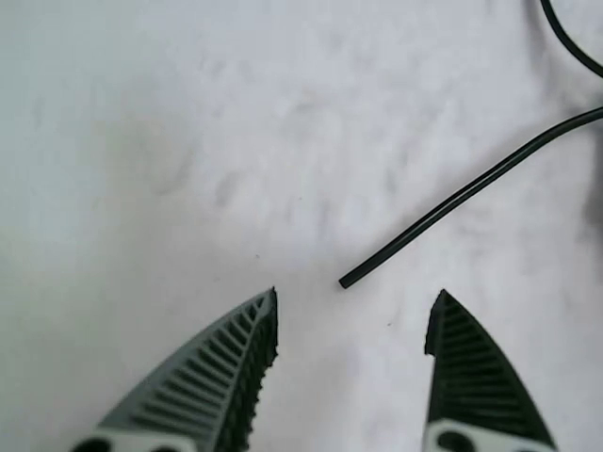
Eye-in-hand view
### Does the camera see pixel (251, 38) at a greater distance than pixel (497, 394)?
Yep.

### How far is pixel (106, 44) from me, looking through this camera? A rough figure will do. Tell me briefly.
Close to 169mm.

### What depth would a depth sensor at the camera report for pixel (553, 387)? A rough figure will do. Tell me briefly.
About 132mm from the camera.

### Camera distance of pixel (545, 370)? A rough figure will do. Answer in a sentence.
Its depth is about 133mm.

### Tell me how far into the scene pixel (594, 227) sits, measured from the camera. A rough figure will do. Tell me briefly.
Close to 136mm.

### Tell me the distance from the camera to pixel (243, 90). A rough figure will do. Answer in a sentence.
The camera is 159mm from pixel (243, 90).

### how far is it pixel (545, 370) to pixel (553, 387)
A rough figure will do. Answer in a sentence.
I'd say 5mm.

